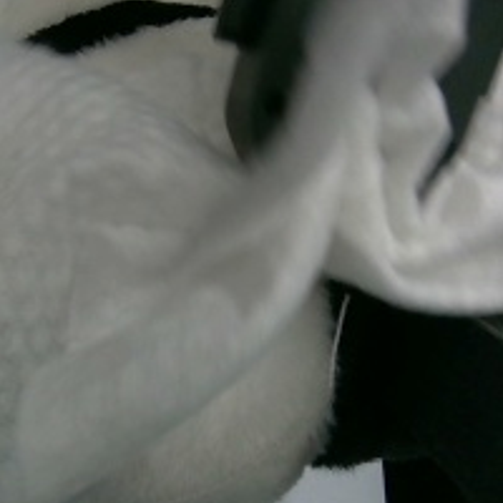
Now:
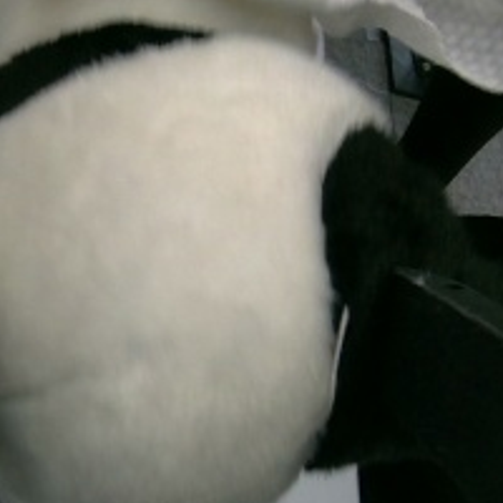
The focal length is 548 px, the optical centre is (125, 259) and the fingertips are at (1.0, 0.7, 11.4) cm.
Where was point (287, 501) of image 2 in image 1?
[297, 500]
